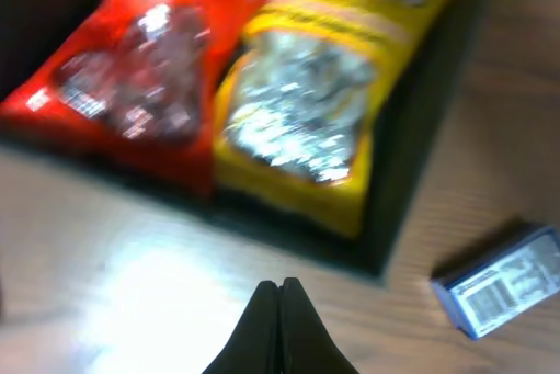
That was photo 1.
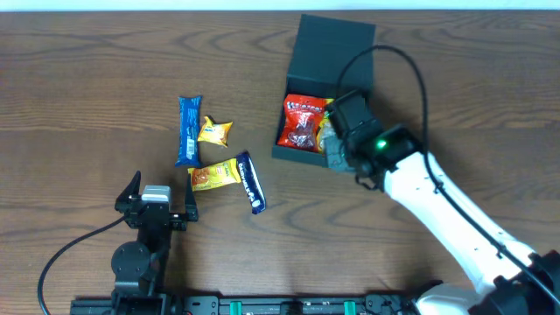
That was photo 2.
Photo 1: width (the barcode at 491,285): 2.4 cm.
